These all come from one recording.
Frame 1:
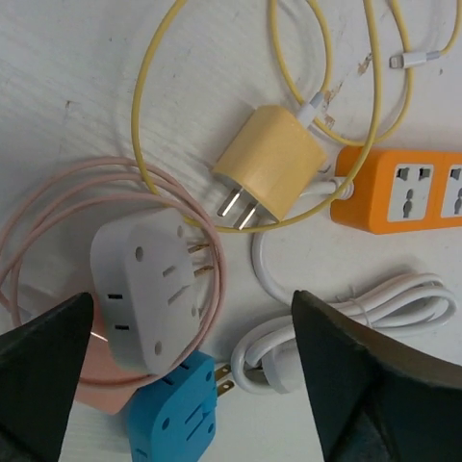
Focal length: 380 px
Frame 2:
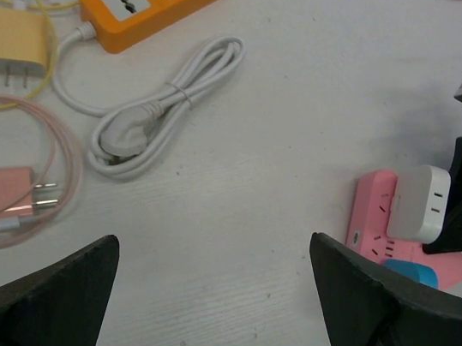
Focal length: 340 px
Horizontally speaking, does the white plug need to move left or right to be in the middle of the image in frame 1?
right
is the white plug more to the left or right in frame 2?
right
